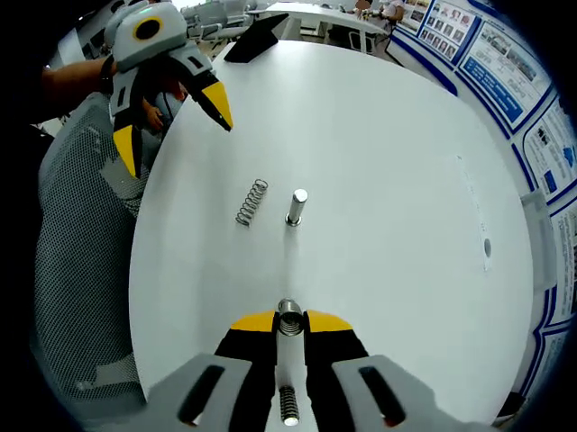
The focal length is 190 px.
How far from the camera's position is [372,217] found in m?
0.213

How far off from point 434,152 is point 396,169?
139 millimetres

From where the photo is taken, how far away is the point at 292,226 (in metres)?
0.201

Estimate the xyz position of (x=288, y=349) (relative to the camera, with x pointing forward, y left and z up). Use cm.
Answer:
(15.7, 0.4, -12.6)

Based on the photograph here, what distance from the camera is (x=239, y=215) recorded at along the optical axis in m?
0.197

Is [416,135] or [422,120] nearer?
[416,135]

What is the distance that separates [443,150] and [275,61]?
430 millimetres

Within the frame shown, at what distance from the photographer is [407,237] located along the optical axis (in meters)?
0.209

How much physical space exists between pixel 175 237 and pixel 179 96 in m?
0.174

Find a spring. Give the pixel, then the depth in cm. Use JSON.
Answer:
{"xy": [288, 319], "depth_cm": 11.2}

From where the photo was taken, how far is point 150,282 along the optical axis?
0.536 ft

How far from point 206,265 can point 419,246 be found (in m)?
0.257

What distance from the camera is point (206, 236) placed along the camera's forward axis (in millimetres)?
188

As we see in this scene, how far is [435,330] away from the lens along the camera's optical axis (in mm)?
169

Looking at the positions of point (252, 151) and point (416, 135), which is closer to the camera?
point (252, 151)

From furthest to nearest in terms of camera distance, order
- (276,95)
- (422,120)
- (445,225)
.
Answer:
(422,120), (276,95), (445,225)

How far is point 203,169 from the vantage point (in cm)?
21.5

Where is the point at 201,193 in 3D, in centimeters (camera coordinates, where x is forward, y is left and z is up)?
(20.4, 10.7, 3.3)
